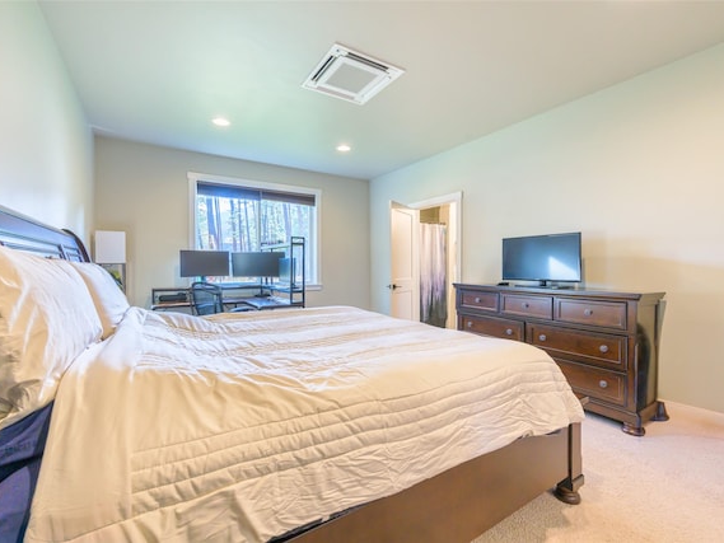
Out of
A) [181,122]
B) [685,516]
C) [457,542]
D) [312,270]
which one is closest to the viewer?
[457,542]

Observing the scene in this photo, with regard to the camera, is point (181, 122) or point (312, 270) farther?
point (312, 270)

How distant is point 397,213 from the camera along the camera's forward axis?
4.64 m

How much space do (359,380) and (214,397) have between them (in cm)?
44

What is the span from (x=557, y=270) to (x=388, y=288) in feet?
7.78

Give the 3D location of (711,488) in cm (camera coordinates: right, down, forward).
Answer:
(177, 111, 170)

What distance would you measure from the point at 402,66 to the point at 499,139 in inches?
68.5

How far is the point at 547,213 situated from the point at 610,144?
0.72m

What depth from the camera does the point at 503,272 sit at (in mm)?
3315

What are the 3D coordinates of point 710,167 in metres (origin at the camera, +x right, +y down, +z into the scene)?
(2.45, -0.73, 2.35)

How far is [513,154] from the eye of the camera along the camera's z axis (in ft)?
11.6

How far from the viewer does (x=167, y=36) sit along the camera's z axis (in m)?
2.04

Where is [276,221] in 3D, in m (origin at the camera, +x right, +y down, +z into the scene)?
(-1.32, -0.76, 4.85)

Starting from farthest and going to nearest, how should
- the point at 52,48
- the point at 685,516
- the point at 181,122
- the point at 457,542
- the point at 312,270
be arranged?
the point at 312,270 → the point at 181,122 → the point at 52,48 → the point at 685,516 → the point at 457,542

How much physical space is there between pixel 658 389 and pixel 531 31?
2.77 meters

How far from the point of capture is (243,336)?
1.66 m

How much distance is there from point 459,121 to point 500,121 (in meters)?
0.43

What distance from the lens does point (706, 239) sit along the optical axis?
7.76 ft

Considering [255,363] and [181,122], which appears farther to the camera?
[181,122]

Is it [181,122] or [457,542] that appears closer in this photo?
[457,542]

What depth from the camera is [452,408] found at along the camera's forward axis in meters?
1.11

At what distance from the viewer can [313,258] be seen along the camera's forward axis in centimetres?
513

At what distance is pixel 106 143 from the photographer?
3.62 meters
